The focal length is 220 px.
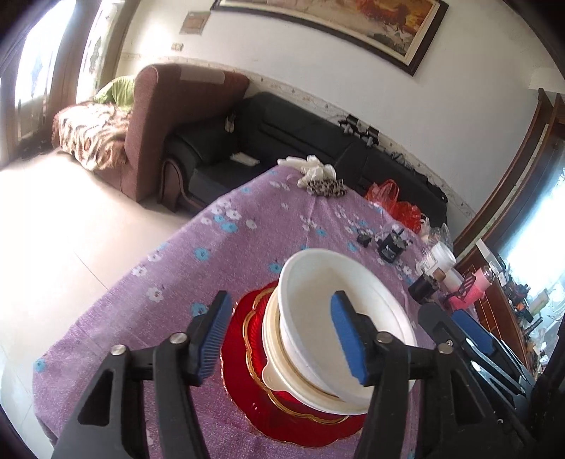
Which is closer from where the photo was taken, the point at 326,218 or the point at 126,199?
the point at 326,218

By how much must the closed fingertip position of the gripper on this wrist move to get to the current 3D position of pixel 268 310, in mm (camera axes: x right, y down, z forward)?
(-11, 23, 36)

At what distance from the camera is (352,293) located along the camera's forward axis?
21.0cm

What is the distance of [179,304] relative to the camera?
0.731ft

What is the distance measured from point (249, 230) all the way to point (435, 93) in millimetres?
1856

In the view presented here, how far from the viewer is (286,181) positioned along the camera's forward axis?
0.56 meters

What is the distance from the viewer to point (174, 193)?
127.9cm

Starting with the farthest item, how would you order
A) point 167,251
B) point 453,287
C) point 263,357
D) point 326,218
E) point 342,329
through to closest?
point 453,287 > point 326,218 > point 167,251 > point 263,357 > point 342,329

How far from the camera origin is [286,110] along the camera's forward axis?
55.05 inches

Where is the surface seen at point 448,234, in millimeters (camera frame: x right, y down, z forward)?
(1138, -27, 1157)

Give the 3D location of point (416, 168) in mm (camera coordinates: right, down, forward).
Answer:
(1120, -578, 1494)

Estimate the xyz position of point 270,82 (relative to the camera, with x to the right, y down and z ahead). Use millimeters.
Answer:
(-93, -1303, 1471)

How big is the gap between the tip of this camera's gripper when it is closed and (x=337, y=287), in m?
0.09

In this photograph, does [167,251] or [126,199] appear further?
[126,199]

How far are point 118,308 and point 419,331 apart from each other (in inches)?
20.57

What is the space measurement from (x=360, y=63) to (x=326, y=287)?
180.5 cm

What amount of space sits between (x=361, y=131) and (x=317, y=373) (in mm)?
1730

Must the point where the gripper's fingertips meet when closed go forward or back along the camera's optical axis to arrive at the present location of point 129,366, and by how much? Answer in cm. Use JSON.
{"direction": "back", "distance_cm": 7.7}

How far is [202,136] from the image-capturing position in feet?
3.83

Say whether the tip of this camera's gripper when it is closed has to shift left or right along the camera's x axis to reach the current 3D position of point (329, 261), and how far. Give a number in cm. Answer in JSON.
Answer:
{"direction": "right", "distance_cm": 4.6}

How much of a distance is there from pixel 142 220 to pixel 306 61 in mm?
1699

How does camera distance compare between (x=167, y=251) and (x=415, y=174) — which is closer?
(x=167, y=251)

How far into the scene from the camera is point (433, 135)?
130.1cm

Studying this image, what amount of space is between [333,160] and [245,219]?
125.0 cm

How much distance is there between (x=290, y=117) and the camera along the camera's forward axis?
139.6 centimetres

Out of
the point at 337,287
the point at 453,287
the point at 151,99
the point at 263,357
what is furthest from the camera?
the point at 151,99

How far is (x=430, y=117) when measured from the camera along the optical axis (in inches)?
48.34
